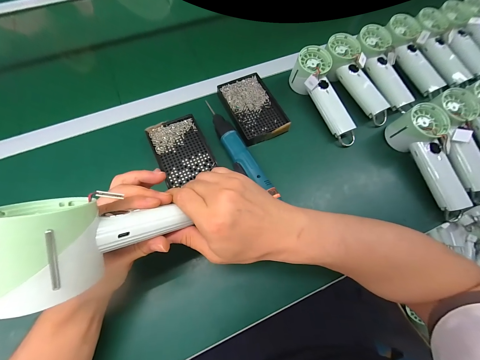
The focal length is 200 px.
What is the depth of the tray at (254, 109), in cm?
38.8
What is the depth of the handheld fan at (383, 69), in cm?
40.5
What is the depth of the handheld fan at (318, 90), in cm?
37.9
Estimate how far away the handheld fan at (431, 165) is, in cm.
33.7
